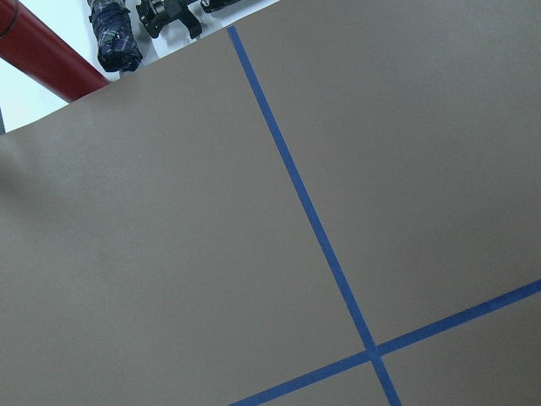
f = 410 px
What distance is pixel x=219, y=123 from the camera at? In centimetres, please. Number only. 47
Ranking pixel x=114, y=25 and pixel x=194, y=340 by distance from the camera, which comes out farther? pixel x=114, y=25
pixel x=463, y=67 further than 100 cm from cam no
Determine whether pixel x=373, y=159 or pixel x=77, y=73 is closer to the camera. pixel x=373, y=159
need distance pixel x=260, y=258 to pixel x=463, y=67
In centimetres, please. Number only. 29
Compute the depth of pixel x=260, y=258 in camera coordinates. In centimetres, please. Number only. 42
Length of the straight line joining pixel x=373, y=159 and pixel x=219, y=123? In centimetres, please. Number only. 18
